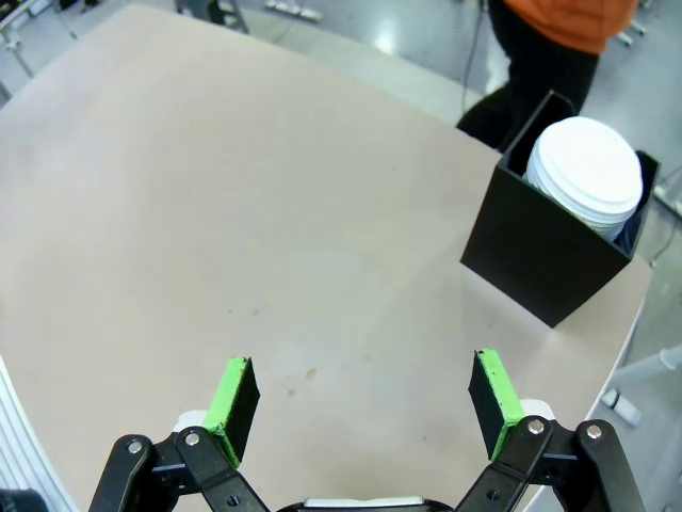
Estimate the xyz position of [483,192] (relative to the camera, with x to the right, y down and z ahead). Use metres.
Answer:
(0.151, -0.075, 0.390)

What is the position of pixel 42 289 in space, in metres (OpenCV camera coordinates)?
(-0.381, 0.033, 0.389)

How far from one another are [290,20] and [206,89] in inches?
81.98

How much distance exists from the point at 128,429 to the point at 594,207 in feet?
1.413

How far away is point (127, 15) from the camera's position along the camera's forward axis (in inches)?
28.00

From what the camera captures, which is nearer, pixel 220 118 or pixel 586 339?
pixel 586 339

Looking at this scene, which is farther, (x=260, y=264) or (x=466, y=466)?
(x=260, y=264)

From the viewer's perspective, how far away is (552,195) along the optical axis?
0.776 feet

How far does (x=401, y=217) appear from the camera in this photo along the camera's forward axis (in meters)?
0.385

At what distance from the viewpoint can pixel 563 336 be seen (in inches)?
12.38

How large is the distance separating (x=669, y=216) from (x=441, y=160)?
1687 mm

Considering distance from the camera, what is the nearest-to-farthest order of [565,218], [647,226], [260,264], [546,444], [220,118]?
[546,444] < [565,218] < [260,264] < [220,118] < [647,226]

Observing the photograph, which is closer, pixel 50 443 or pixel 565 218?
pixel 565 218

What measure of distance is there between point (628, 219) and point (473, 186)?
19.1 cm

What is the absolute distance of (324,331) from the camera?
34.1 centimetres

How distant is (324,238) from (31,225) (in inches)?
17.48

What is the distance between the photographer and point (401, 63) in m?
1.823

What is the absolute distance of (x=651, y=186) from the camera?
22.9 cm

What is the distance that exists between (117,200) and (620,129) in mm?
2166

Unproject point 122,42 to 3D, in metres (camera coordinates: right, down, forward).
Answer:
(-0.470, -0.474, 0.641)

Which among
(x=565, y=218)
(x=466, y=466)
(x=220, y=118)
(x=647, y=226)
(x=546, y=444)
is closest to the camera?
(x=546, y=444)

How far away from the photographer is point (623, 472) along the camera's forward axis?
0.223ft

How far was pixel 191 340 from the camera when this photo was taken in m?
0.347
